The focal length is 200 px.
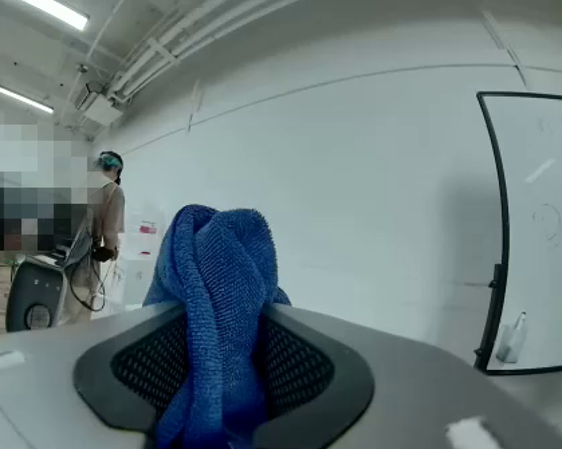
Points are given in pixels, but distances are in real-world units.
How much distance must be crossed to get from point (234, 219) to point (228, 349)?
6.4 cm

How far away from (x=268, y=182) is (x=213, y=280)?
1123 millimetres

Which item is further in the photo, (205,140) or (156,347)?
(205,140)

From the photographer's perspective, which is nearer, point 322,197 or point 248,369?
point 248,369

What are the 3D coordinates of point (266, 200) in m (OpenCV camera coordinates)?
(-0.083, -0.140, 1.171)

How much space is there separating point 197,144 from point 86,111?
10.012 feet

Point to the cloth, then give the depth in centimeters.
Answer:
(223, 311), 8.7 centimeters

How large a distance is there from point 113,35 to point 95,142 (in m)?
3.575

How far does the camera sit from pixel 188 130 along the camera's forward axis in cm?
164.8

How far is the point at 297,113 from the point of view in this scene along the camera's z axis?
3.800ft

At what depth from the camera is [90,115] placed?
2.320 metres

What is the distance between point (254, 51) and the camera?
1.417 meters

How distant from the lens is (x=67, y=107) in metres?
2.255

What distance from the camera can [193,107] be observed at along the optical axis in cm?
167.6

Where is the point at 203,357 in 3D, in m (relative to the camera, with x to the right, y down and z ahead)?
(-0.033, 0.063, 0.081)

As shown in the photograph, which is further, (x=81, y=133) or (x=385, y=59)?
(x=81, y=133)

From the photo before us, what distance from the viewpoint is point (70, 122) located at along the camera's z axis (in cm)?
278.4

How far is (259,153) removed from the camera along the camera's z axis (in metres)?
1.238
